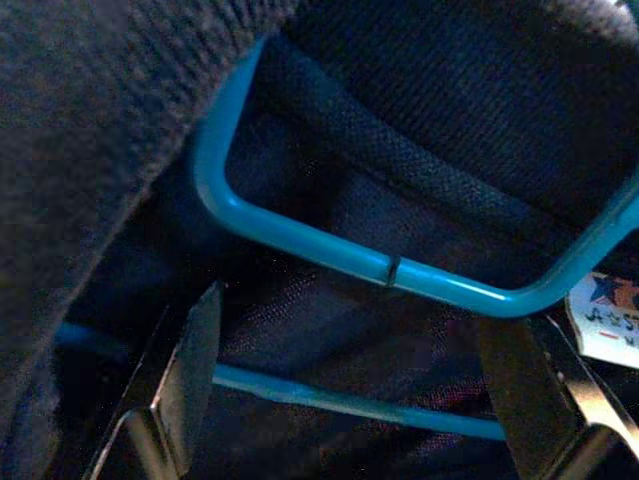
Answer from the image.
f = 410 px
(1) Is the spot at pixel [299, 319] set back farther from the camera than the spot at pixel [584, 149]? Write 1 for yes and 0 for no.
Solution: 1
(2) How far from the camera would you say the spot at pixel [397, 75] is?
Solution: 2.6 inches or so.
(3) depth from camera for the spot at pixel [614, 424]
Solution: The spot at pixel [614, 424] sits about 2.6 inches away.
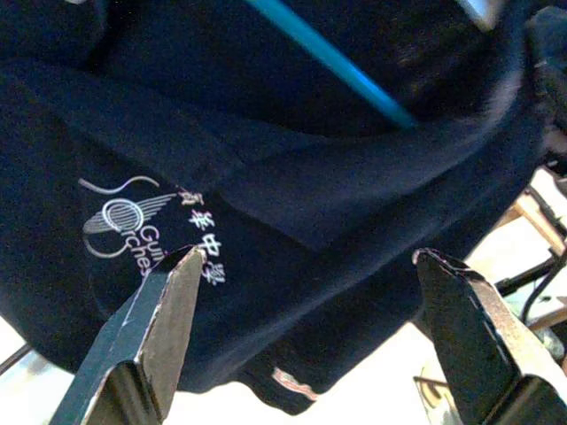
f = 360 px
(4) Is the spot at pixel [461, 282] set back farther from the camera than the spot at pixel [125, 352]? Write 1 for yes and 0 for no.
Solution: 1
(5) How far from the camera would you say the spot at pixel [479, 357] is?
Solution: 3.0 inches or so.
(6) depth from camera for the spot at pixel [110, 340]
Solution: The spot at pixel [110, 340] sits about 2.8 inches away.
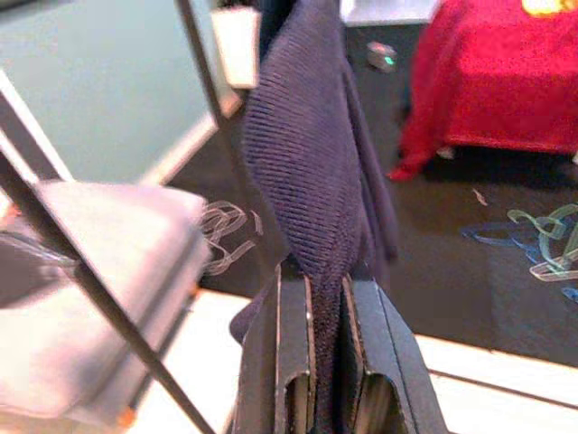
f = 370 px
(7) Is the spot at pixel [567, 215] set back farther from the camera than the spot at pixel [371, 153]? Write 1 for yes and 0 for no.
Solution: 1
(8) How far from the camera would you say the spot at pixel [554, 207] is?
Solution: 42.4 inches or so.
(9) depth from camera for the spot at pixel [545, 387]
Solution: The spot at pixel [545, 387] sits about 29.2 inches away.
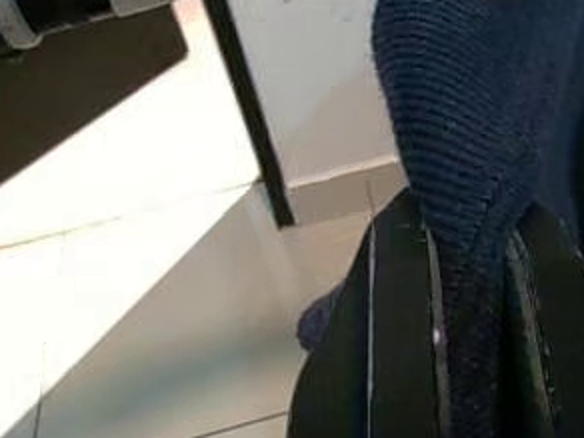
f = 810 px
(10) Is the spot at pixel [217, 427] set back farther from the camera than the spot at pixel [503, 371]? Write 1 for yes and 0 for no.
Solution: 1
(11) How far from the camera would you say the spot at pixel [485, 321] is?
Solution: 3.1 inches or so.
(12) depth from camera for the spot at pixel [517, 133]
Solution: The spot at pixel [517, 133] sits about 3.4 inches away.
